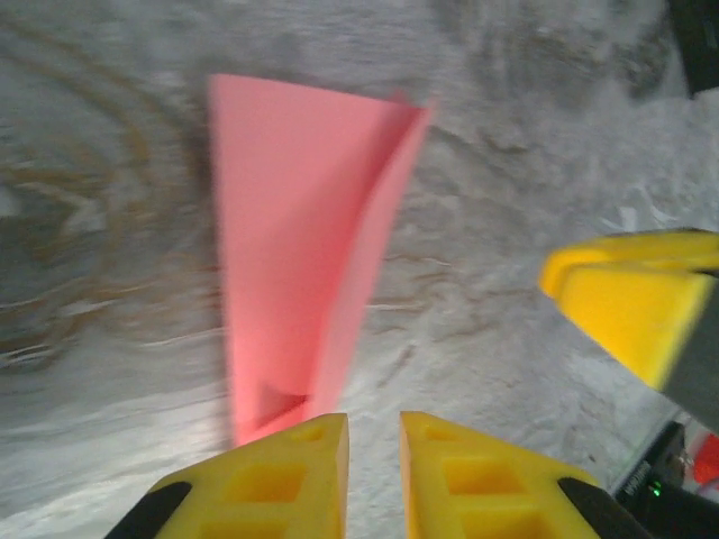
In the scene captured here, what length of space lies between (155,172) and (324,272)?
6.3 cm

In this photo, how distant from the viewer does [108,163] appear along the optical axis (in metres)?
0.112

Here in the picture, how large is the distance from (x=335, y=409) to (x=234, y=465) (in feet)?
0.322

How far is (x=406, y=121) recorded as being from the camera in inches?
6.88

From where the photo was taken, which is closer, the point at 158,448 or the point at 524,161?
the point at 158,448

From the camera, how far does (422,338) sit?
0.191 m

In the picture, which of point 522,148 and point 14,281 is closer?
point 14,281

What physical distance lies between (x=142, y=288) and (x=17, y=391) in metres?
0.036

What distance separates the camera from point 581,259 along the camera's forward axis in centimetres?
16.1

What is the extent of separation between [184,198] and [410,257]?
3.63 inches

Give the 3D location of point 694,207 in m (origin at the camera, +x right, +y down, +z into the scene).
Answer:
(0.313, -0.060, 0.414)

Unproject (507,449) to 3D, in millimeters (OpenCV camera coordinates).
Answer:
(23, 29, 72)

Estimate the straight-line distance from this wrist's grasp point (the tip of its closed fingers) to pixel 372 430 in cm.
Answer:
8.9

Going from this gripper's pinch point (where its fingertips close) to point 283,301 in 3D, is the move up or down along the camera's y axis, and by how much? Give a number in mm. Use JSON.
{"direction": "up", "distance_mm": 25}

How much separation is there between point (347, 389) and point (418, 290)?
0.051m

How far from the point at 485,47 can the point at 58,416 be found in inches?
8.40

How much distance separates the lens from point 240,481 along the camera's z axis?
2.70 inches

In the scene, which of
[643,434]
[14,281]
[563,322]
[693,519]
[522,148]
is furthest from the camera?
[643,434]

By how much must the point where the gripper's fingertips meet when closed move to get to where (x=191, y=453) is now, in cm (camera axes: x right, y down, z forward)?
(-5.3, 2.0, 3.9)

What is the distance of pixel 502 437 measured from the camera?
0.238 meters

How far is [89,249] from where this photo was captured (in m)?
0.111

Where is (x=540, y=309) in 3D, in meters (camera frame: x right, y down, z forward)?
(0.100, 0.022, 0.251)

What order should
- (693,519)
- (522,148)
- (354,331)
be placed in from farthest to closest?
(693,519) → (522,148) → (354,331)

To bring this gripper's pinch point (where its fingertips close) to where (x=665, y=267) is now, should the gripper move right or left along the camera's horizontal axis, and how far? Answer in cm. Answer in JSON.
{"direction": "right", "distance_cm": 9.2}

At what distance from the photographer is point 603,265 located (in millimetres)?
138

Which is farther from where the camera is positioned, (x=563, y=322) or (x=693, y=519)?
(x=693, y=519)

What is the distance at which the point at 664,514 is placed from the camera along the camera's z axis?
34.1cm
